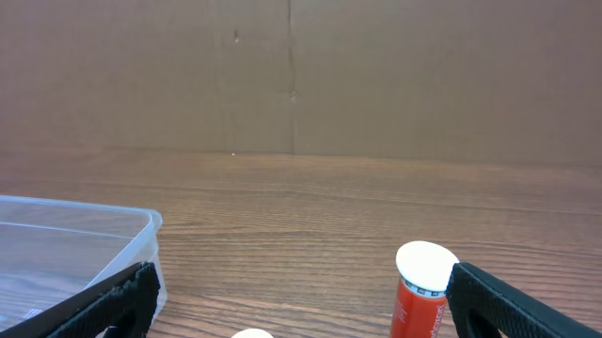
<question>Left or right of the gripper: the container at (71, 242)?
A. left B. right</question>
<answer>A</answer>
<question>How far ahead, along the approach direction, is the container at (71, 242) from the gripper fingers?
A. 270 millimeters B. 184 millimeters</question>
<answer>B</answer>
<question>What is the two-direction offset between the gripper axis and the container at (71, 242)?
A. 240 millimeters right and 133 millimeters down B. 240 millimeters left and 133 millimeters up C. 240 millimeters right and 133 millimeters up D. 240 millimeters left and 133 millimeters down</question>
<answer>D</answer>
